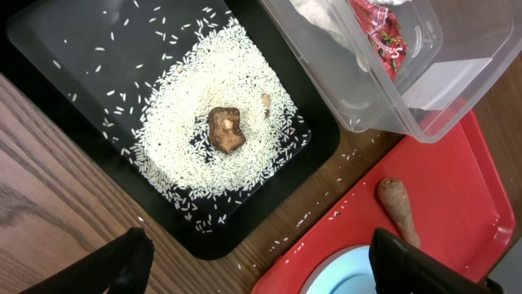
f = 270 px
Operator: In this image, is the red wrapper less than 400 mm from the tips of the fingers?
Robot: yep
Operator: TCP to the black tray at pixel [210, 245], side/vertical/depth components (millimetres)? Use a full sentence.
Robot: In the end effector's own frame, reaching the black tray at pixel [210, 245] takes a move of 49 mm to the left, 129 mm down and 121 mm forward.
Operator: How far must the arm move sideways so the gripper is aligned with the brown stick (millimetres)? Use a full sentence.
Robot: To line the gripper up with the brown stick, it needs to move 160 mm to the right.
Operator: What lateral correction lines the TCP up with the red tray at pixel [444, 170] (millimetres)? Use a full sentence.
Robot: With respect to the gripper tips, the lateral displacement of the red tray at pixel [444, 170] is 271 mm to the right.
Operator: Need depth of the brown stick from the camera. In millimetres, please. Use a full sentence.
Robot: The range from the camera to the brown stick is 320 mm.
Operator: Give me the depth of the red tray at pixel [444, 170]. In millimetres, please. Use a full sentence.
Robot: Relative to the camera, the red tray at pixel [444, 170] sits at a depth of 387 mm.
